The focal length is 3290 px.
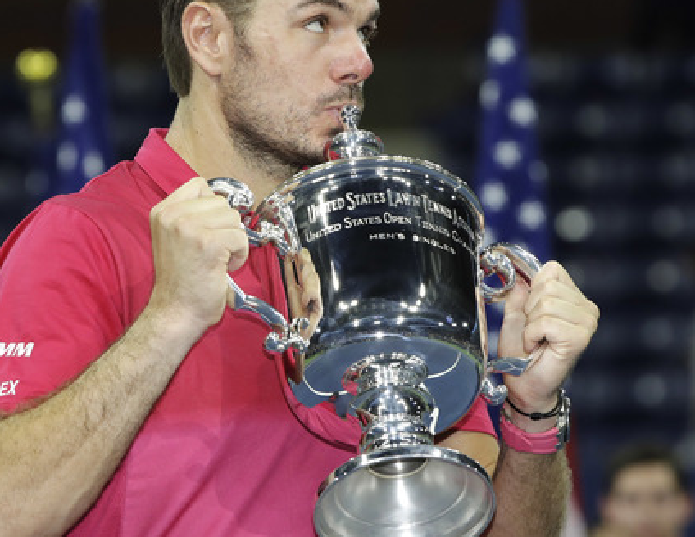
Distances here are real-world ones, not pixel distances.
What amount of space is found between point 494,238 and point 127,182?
21.4ft

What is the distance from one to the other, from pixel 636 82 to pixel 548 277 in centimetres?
1637

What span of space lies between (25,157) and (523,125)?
9.57 m

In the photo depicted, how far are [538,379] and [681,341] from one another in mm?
13808

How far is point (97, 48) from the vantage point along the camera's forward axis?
11953 mm

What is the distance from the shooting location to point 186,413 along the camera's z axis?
14.1 feet

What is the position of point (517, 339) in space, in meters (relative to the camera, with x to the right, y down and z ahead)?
(0.24, 0.10, 4.60)

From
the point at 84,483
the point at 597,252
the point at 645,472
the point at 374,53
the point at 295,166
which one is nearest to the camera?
the point at 84,483

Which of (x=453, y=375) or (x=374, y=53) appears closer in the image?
(x=453, y=375)

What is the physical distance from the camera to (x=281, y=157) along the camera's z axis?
15.4ft

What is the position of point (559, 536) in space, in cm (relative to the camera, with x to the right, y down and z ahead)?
(31, 39, 483)

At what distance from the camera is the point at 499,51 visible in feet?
38.6

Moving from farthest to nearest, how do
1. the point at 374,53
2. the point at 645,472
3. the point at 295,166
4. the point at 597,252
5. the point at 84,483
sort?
the point at 374,53 > the point at 597,252 > the point at 645,472 > the point at 295,166 > the point at 84,483

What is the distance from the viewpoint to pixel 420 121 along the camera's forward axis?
2238cm

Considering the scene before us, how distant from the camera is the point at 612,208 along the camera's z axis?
19.8 meters

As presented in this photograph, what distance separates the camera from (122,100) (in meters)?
21.4

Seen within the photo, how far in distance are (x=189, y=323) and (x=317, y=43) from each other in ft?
2.29

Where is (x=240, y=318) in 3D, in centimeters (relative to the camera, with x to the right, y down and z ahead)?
(-15, 7, 449)

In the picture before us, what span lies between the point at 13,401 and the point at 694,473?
31.7 ft

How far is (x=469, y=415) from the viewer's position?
4.99 m

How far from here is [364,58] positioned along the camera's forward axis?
179 inches

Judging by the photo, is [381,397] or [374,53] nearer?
[381,397]

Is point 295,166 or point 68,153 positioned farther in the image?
point 68,153
